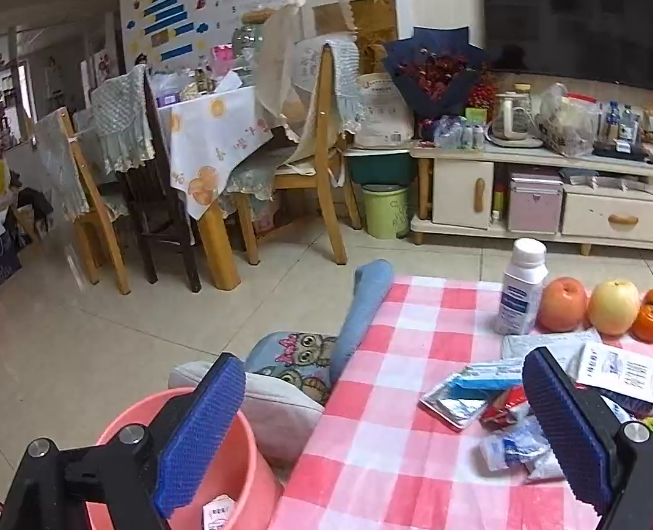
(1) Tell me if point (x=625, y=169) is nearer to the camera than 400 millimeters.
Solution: no
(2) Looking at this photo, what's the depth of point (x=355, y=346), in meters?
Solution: about 0.501 meters
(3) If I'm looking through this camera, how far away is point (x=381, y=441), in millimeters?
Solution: about 362 millimeters
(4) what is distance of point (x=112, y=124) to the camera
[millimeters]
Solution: about 1182 millimeters
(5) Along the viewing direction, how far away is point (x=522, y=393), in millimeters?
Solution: about 310 millimeters
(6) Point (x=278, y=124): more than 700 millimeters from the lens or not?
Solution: yes
